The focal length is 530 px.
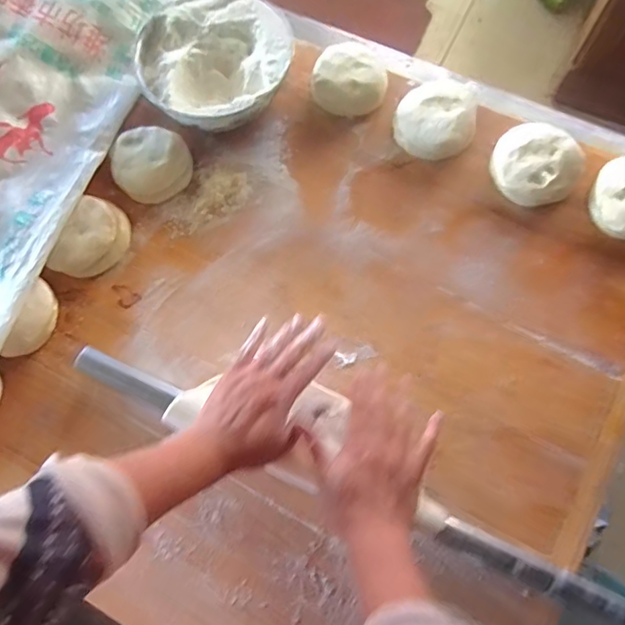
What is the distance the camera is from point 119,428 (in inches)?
22.77

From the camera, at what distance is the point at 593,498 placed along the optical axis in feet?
1.849

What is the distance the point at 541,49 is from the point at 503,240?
1445 mm

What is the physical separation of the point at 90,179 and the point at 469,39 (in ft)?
5.230

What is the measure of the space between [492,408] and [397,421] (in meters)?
0.131

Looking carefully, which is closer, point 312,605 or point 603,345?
point 312,605

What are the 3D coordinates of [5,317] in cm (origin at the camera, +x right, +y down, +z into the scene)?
(-35.2, 0.7, 58.5)

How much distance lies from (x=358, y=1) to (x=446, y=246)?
1.575m

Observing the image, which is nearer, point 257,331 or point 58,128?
point 257,331

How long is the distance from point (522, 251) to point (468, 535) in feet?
1.111

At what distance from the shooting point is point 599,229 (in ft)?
2.160

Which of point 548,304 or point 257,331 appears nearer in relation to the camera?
point 257,331

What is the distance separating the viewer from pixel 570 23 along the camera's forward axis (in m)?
1.836

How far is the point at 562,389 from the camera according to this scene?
1.967 ft

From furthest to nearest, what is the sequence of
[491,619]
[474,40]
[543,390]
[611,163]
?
[474,40], [611,163], [543,390], [491,619]

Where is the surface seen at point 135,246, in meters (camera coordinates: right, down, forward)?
(-0.226, -0.083, 0.666)

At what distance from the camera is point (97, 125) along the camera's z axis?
2.311 ft

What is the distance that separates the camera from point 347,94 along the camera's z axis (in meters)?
0.717

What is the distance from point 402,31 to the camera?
1.855 meters

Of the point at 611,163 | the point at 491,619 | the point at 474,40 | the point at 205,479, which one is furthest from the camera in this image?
the point at 474,40

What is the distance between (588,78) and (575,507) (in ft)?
4.824

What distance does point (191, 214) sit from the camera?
0.682 m

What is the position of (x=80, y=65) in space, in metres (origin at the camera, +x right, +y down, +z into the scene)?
(-0.324, -0.342, 0.739)
